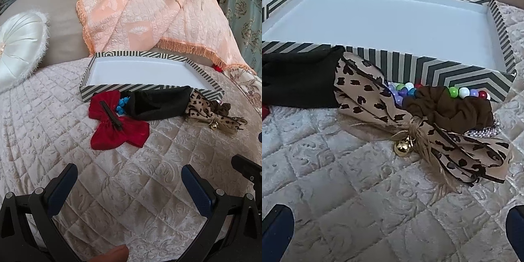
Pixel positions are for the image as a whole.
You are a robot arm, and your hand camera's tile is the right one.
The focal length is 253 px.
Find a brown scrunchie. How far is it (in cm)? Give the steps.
Location: (451, 107)
Endpoints: (404, 98), (493, 122)
Size in pixels = sqrt((493 - 404)**2 + (122 - 98)**2) = 92 px
Physical size ~ 7.1 cm
Depth = focal length * physical size / size in pixels = 253 * 7.1 / 92 = 19.5 cm
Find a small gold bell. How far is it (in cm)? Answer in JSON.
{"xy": [403, 147], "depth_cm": 18.4}
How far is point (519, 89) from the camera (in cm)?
25.2
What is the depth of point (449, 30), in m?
0.318
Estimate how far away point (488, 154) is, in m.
0.146
